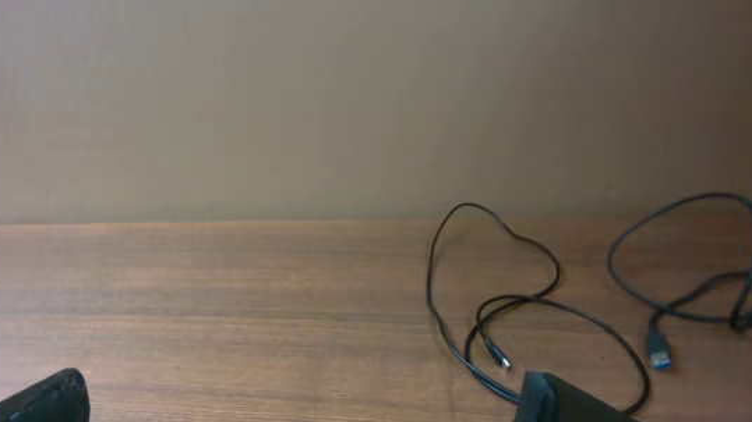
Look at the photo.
In this picture, the small plug at pixel x=656, y=341 is left of the gripper or right?
Answer: The small plug at pixel x=656, y=341? right.
how far ahead along the gripper direction is the small plug at pixel x=656, y=341
Answer: Approx. 0.223 meters.
